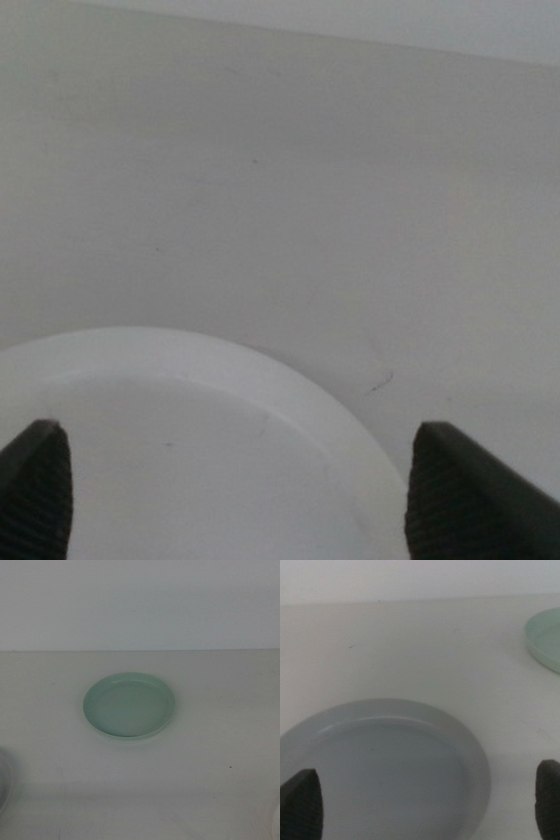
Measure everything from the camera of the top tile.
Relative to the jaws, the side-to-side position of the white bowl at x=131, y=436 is 35 millimetres left.
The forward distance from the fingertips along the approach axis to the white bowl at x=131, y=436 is 117 millimetres.
